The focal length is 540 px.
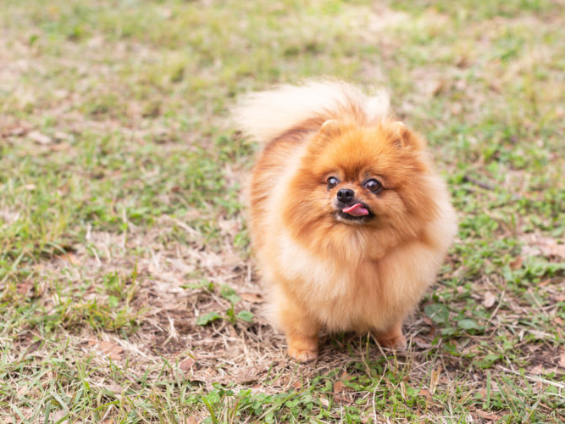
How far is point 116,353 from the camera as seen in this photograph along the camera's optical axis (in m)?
2.75

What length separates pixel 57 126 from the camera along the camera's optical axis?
4.46 meters

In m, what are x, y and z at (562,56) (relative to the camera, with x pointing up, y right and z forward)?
(1.59, 2.86, 5.48)

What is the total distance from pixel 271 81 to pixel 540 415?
3.68 meters

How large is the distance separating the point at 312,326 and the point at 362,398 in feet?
1.36

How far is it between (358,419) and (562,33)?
529 centimetres

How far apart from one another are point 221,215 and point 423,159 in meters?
1.76

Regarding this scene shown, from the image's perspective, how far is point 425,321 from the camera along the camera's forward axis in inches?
121

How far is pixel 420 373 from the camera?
9.01ft

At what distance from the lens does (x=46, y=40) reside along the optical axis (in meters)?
5.63

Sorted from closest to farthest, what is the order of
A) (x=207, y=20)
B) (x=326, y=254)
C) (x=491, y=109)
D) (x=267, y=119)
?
(x=326, y=254) → (x=267, y=119) → (x=491, y=109) → (x=207, y=20)

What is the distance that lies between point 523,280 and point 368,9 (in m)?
4.32

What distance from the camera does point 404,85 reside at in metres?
5.11

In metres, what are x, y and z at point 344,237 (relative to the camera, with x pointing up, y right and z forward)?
(-0.11, 0.27, 2.32)

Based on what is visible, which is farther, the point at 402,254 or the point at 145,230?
the point at 145,230

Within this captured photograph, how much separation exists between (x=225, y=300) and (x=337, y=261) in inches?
40.5

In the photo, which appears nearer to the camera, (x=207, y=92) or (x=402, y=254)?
(x=402, y=254)

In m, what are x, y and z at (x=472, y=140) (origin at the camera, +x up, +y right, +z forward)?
(0.59, 1.56, 4.44)

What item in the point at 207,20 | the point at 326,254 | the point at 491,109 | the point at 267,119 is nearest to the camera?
the point at 326,254

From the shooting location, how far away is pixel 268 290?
3130 millimetres

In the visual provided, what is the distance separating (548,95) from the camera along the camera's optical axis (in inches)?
188

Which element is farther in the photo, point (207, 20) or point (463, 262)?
point (207, 20)

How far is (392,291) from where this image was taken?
2.45 meters
